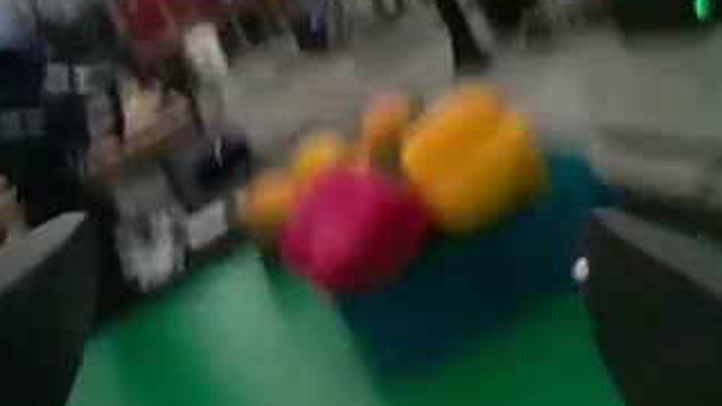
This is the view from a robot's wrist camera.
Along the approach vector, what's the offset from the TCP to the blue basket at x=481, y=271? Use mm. Approx. 285 mm.
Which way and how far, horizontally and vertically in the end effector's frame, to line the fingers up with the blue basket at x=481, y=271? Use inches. Move 4.8 in to the right and 7.3 in down.
